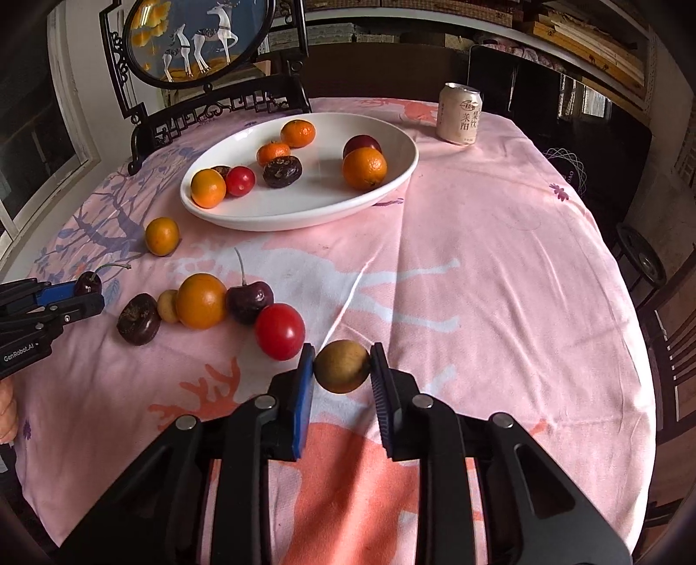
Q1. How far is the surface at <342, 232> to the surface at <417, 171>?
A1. Approximately 5.1 inches.

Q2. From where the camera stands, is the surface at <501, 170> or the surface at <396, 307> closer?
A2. The surface at <396, 307> is the nearer one.

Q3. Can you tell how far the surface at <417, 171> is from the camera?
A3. It's about 10.6 inches away.

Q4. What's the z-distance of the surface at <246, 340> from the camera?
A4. Depth: 6.3 inches.

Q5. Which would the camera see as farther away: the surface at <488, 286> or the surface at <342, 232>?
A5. The surface at <342, 232> is more distant.

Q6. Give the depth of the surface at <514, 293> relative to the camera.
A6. I'd say 6.6 inches.

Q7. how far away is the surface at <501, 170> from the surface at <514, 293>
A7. About 7.4 inches.

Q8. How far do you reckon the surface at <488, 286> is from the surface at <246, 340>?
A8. Straight line: 6.6 inches.

